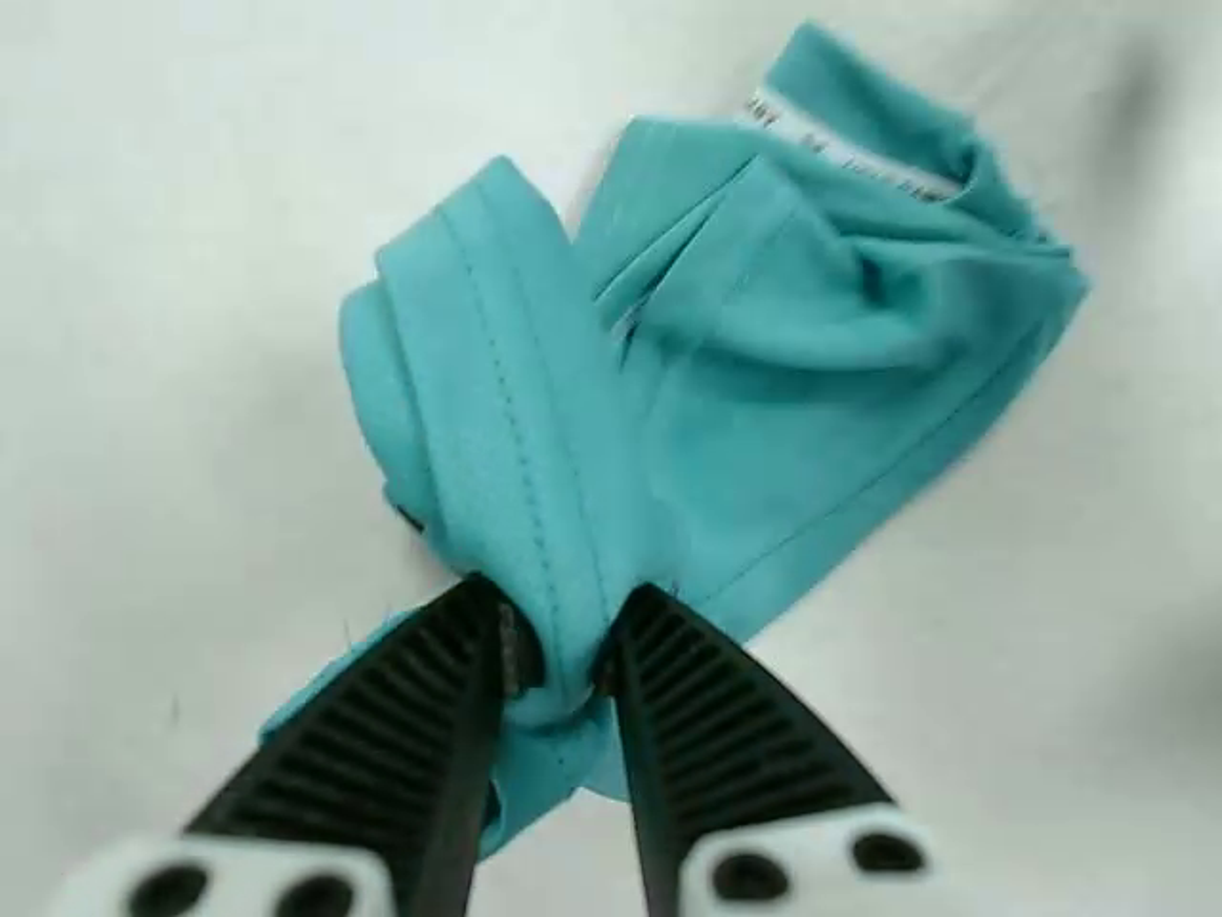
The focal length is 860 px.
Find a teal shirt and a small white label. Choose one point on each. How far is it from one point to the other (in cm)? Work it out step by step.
Teal shirt: at (684, 396), depth ≈ 23.4 cm
Small white label: at (770, 109), depth ≈ 24.1 cm
Difference across the image ≈ 8.4 cm
Depth difference = 24.1 − 23.4 = 0.7 cm
Total distance = √(difference across the image² + depth difference²) = √(8.4² + 0.7²) = 8.4 cm
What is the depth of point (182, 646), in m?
0.293
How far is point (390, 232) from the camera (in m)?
0.266
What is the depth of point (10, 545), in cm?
29.9
